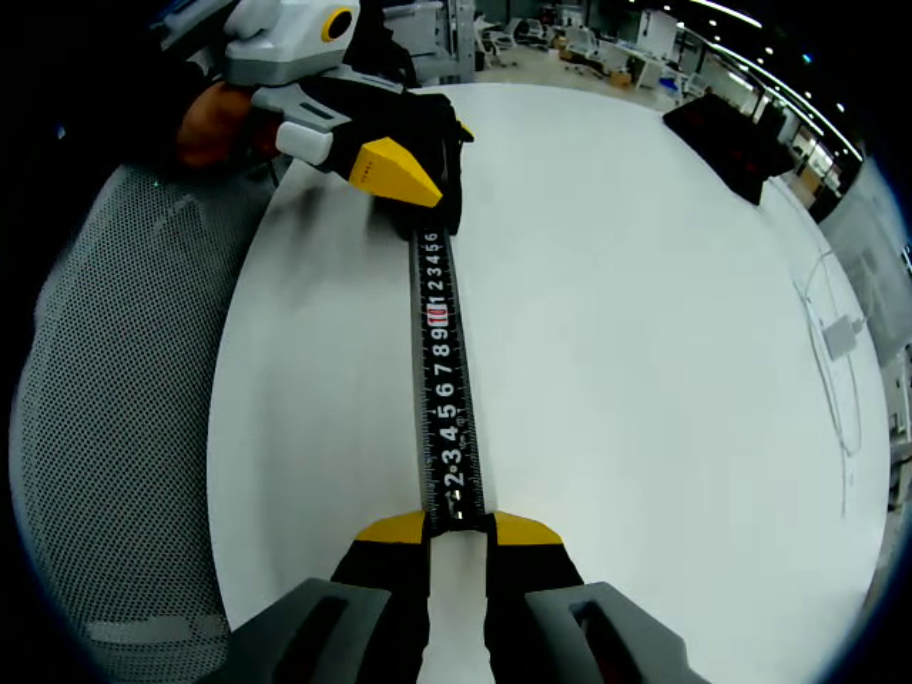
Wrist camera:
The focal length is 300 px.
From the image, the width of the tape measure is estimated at 2.2 cm.
